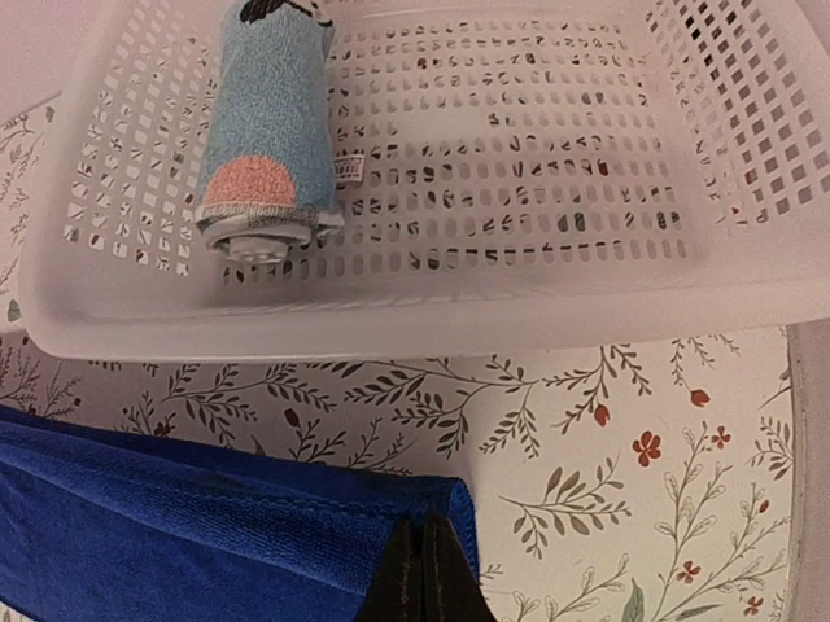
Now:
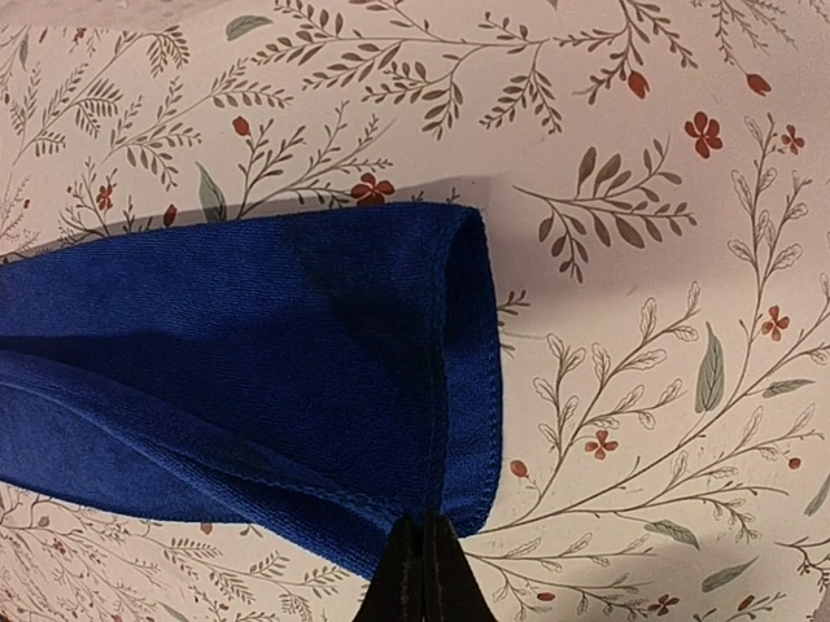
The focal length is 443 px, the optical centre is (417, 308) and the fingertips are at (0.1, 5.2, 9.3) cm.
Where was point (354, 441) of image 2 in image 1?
out of view
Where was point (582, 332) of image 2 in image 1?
[539, 589]
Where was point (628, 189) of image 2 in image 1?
[582, 496]
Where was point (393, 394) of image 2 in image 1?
out of view
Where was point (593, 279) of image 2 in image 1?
[549, 556]
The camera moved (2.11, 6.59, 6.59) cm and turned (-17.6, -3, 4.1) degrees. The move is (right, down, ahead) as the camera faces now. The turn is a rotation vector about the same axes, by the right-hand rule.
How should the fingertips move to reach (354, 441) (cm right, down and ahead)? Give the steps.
In image 1: out of view, so can't triangulate
Depth by eye ≈ 15.7 cm
Right of the camera ≈ -2.3 cm
Down from the camera ≈ 4.9 cm
From the fingertips = (right, down, depth) - fingertips = (-2.3, 4.9, 15.7) - (0.1, 5.2, 9.3) = (-2.4, -0.3, 6.4) cm
Between the fingers? no
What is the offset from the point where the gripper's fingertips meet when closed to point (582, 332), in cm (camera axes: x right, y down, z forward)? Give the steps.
In image 1: (539, 589)
Lens distortion: too large to triangulate
Depth by eye ≈ 15.0 cm
Right of the camera ≈ 5.9 cm
Down from the camera ≈ 0.9 cm
From the fingertips = (right, down, depth) - fingertips = (5.9, 0.9, 15.0) - (0.1, 5.2, 9.3) = (5.8, -4.3, 5.7) cm
Between the fingers? no
